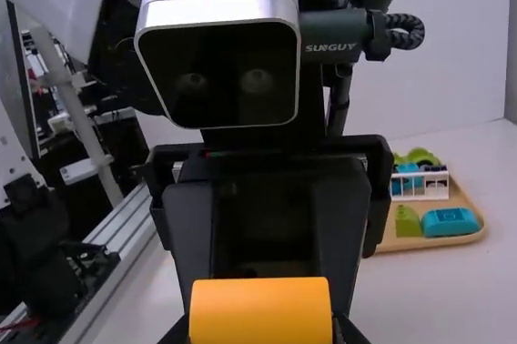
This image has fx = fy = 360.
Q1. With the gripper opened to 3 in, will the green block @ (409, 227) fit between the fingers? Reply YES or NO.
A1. YES.

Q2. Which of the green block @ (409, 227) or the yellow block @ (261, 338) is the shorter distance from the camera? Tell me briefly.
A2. That would be the yellow block.

